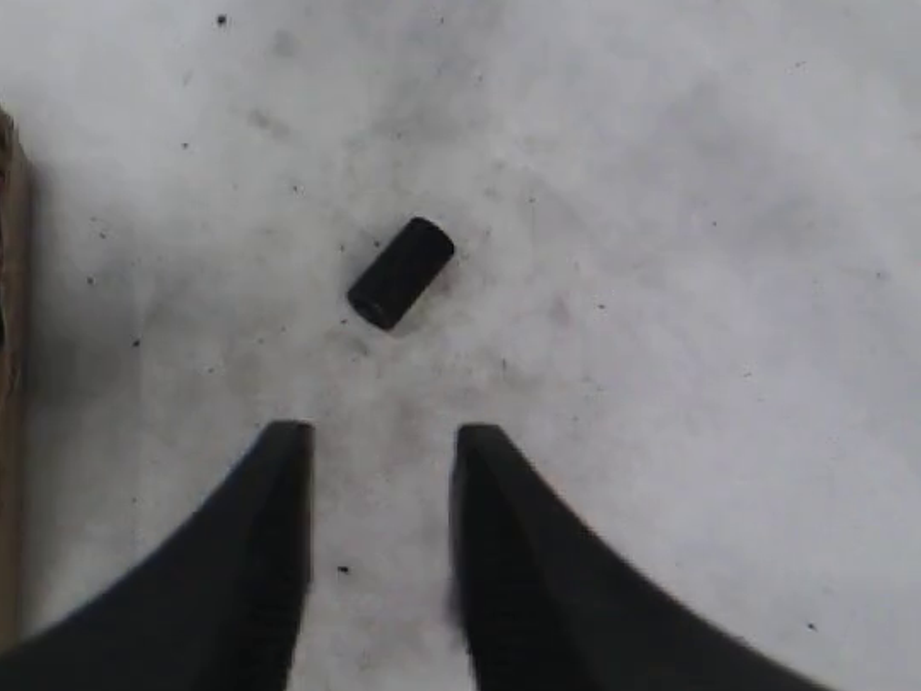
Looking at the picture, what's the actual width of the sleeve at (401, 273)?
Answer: I'd say 0.016 metres.
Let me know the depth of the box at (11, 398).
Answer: Depth: 0.209 metres.
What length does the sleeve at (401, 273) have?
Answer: I'd put the sleeve at (401, 273) at 0.033 metres.
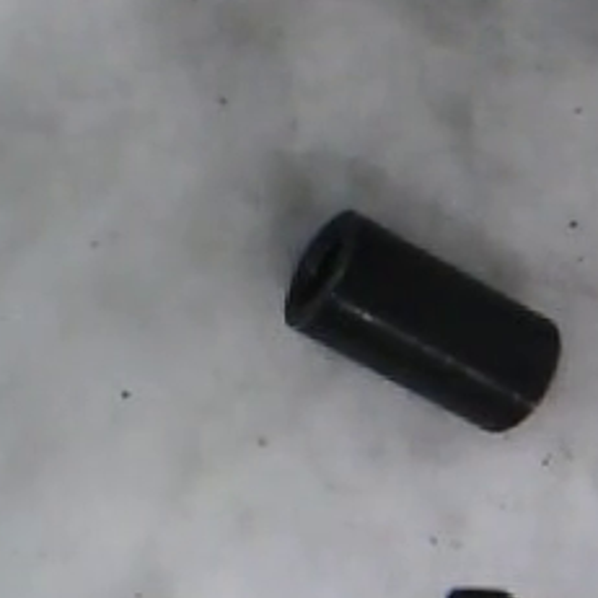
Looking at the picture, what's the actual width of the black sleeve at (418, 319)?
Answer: I'd say 0.017 metres.
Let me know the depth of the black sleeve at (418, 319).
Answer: Depth: 0.160 metres.
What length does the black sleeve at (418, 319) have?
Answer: I'd put the black sleeve at (418, 319) at 0.036 metres.
